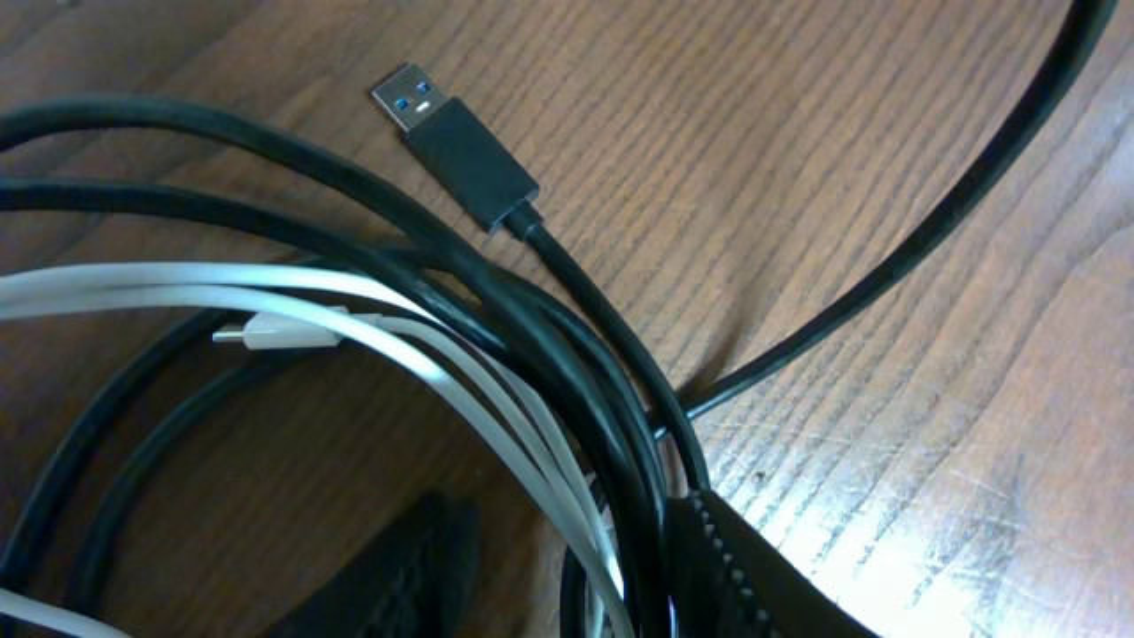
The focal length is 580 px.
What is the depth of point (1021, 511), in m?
0.136
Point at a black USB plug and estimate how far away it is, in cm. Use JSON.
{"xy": [454, 144], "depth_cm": 12.7}
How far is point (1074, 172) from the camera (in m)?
0.149
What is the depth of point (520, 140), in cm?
13.2
